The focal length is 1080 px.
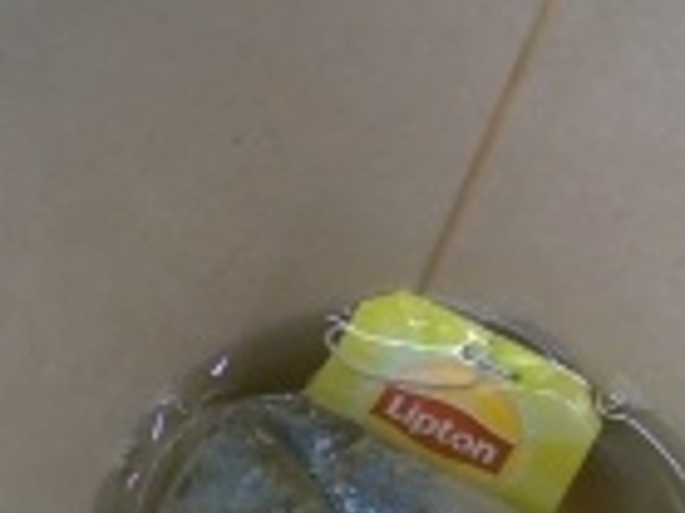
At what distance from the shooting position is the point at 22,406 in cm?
10.1

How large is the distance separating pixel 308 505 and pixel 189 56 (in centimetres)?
5.1

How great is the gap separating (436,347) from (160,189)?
45 millimetres

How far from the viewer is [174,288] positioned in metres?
0.138

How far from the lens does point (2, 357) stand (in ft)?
0.314

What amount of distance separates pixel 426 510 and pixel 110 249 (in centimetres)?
4.5

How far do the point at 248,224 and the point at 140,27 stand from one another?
0.042 m

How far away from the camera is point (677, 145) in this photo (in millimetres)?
120

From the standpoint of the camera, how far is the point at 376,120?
5.65 inches

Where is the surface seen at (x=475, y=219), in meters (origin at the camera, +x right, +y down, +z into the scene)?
(0.019, -0.005, 0.154)

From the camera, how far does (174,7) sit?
0.110 metres

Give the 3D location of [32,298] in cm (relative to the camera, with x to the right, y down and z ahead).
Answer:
(-3.0, 0.4, 10.2)

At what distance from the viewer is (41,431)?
10.8cm

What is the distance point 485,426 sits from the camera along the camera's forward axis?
0.444ft

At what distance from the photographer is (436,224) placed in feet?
0.516

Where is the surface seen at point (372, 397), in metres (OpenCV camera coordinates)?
(0.004, 0.019, 0.142)
